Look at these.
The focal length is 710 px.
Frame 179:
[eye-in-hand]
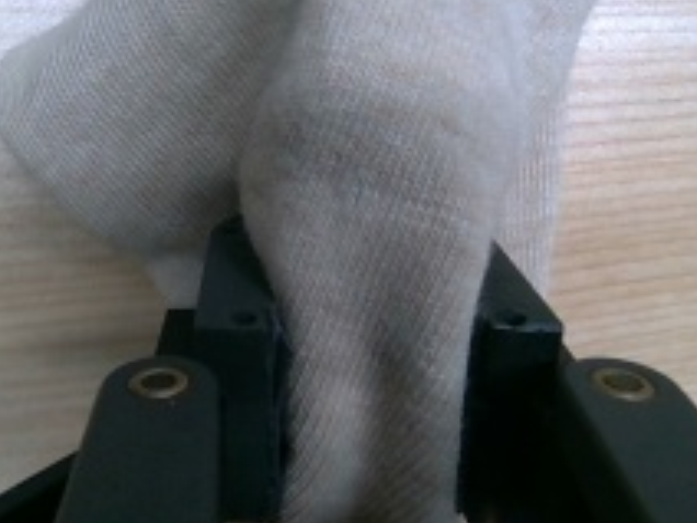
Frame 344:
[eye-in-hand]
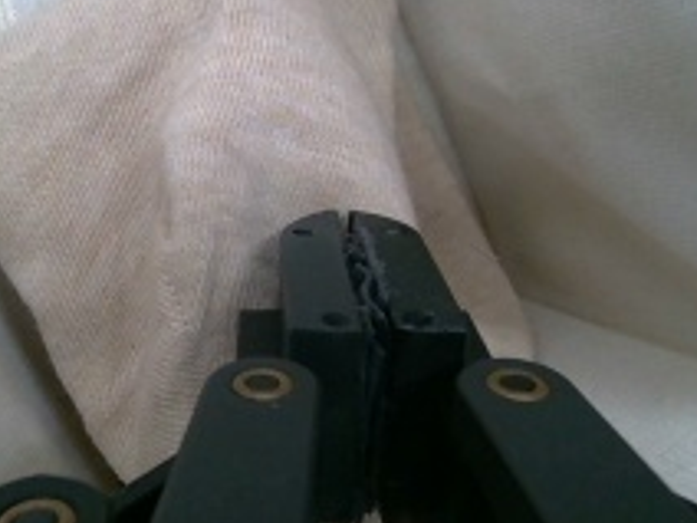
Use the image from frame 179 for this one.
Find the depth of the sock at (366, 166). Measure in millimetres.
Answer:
Close to 78 millimetres.
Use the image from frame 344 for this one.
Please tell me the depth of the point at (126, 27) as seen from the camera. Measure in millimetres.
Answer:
Its depth is about 125 millimetres.
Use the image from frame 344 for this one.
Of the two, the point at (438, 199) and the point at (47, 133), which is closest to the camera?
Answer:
The point at (47, 133) is nearer the lens.
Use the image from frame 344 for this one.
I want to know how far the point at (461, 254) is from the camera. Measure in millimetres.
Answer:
The depth is 169 millimetres.
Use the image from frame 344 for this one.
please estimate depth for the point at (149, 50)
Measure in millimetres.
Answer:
The depth is 122 millimetres.
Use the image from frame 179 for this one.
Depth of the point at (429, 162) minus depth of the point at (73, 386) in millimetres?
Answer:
I'd say -32 millimetres.
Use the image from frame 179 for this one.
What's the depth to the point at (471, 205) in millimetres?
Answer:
The camera is 81 millimetres from the point at (471, 205).
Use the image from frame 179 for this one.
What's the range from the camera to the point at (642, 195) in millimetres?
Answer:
Somewhere near 137 millimetres.
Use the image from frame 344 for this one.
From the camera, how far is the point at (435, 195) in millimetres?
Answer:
The depth is 170 millimetres.
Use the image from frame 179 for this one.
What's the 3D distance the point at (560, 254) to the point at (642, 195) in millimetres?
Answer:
roughly 20 millimetres
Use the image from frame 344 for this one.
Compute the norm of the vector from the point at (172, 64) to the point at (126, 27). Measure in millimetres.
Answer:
Looks like 12 millimetres.
